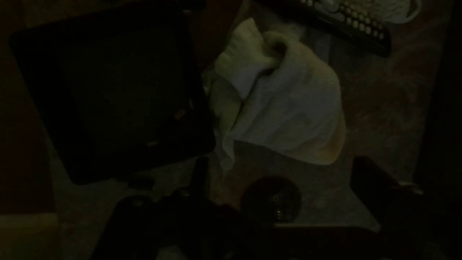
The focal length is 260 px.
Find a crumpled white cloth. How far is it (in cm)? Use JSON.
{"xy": [285, 101], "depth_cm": 30.8}
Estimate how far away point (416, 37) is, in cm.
35.7
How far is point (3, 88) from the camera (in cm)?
86.0
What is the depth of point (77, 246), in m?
0.383
